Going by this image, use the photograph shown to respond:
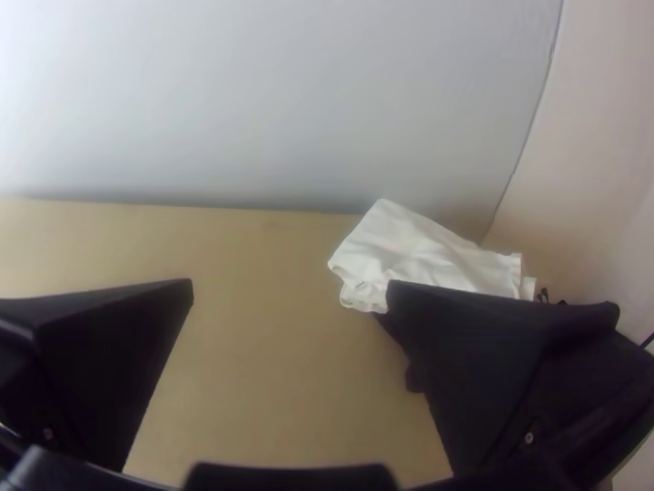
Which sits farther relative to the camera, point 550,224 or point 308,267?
point 550,224

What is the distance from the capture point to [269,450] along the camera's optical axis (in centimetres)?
30.3

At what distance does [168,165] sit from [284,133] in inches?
10.76

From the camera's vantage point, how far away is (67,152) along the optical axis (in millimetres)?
544

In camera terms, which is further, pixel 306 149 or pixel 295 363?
pixel 306 149

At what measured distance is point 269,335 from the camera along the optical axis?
41.6 cm

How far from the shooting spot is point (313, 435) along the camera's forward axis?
32.5 cm

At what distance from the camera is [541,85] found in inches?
21.07

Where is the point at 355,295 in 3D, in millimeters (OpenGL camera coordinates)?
(41, -72, -440)

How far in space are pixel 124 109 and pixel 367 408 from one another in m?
0.691

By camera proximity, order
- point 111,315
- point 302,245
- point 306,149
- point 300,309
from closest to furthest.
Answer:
point 111,315, point 300,309, point 302,245, point 306,149

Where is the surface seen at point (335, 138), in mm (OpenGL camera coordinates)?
(20, 217, -613)

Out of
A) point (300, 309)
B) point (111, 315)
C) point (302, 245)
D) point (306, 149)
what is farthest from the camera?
point (306, 149)

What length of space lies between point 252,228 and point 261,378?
0.281 m

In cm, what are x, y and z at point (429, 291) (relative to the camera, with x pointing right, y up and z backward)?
(3.0, -1.4, -8.8)

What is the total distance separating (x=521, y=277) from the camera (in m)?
0.356

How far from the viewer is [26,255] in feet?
1.334

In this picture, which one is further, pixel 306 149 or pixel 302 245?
pixel 306 149

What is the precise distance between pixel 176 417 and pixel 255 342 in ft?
0.496

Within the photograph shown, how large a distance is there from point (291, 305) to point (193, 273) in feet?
0.539

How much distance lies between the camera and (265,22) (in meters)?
0.430

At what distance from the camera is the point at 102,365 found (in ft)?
0.175

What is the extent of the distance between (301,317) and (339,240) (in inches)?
6.85
